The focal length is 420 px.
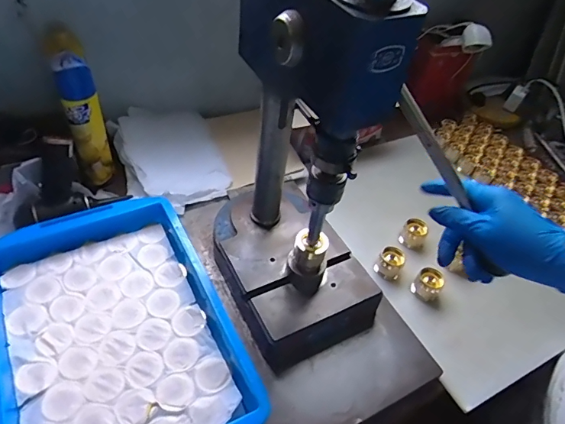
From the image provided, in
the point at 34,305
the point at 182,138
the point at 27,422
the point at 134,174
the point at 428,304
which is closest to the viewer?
the point at 27,422

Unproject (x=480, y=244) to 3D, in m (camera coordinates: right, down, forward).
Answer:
(0.175, 0.029, 0.377)

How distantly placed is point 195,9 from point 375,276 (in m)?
0.551

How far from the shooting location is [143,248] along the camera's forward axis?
23.21 inches

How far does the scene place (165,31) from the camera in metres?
0.762

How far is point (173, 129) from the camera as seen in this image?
83.1cm

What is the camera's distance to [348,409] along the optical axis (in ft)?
1.693

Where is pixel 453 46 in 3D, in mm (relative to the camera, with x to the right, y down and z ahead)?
(364, -350, 898)

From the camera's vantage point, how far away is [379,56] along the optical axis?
1.059ft

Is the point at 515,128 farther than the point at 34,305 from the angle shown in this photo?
Yes

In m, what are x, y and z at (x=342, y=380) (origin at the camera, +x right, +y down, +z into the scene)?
(0.075, 0.212, 0.538)

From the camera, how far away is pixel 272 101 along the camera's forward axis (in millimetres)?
494

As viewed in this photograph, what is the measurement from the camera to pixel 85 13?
678 mm

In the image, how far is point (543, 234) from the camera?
1.168 feet

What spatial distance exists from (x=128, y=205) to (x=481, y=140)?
73.9 cm

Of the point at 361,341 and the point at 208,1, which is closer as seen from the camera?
the point at 361,341

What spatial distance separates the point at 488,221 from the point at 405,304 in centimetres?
30.0

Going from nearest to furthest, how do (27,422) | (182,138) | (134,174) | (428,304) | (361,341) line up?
(27,422) → (361,341) → (428,304) → (134,174) → (182,138)

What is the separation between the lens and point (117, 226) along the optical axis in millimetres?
598

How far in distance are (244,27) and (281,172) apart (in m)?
0.198

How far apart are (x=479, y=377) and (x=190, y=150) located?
609mm

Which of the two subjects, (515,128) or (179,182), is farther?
(515,128)

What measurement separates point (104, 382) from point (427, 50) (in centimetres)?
87.3
